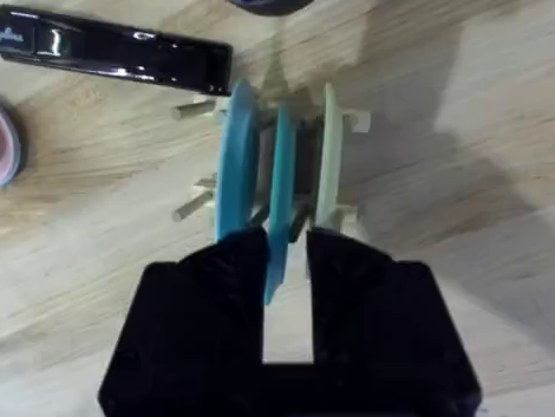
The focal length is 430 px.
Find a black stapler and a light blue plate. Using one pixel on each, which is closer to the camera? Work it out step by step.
Black stapler: pixel (38, 37), depth ~ 27.9 cm
Light blue plate: pixel (237, 167), depth ~ 22.2 cm
Comparison: 22.2 < 27.9
Closer to the camera: light blue plate
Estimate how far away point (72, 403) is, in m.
0.439
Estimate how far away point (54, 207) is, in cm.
37.9
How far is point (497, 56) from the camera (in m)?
0.276
